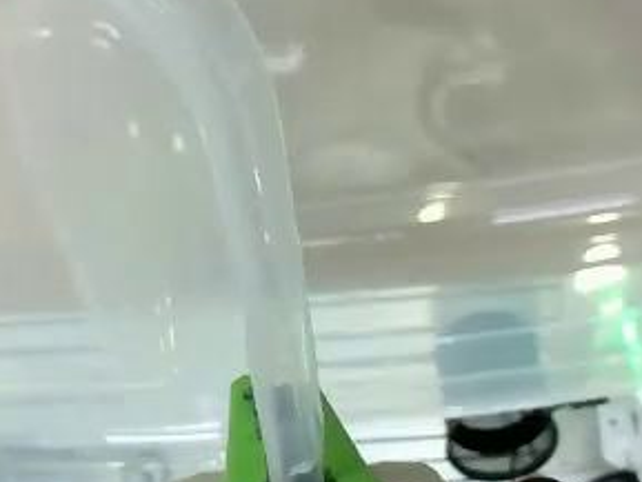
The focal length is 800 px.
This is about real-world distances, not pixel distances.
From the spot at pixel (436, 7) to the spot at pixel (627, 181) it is 5.0 in.
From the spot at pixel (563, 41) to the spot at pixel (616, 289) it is 5.5 in.
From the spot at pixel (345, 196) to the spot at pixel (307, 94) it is 2.1 in.
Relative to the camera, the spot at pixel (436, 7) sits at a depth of 13.0 in.
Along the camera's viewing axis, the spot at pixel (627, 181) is 14.6 in out.
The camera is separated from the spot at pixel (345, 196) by 14.9 in.
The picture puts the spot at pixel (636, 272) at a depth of 15.7 in.
